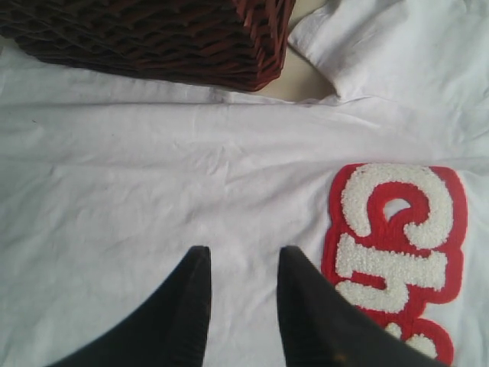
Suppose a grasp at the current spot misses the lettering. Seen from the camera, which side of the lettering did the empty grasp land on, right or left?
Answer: left
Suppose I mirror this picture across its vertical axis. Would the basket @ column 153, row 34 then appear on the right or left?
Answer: right
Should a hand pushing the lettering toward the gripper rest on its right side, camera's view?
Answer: yes
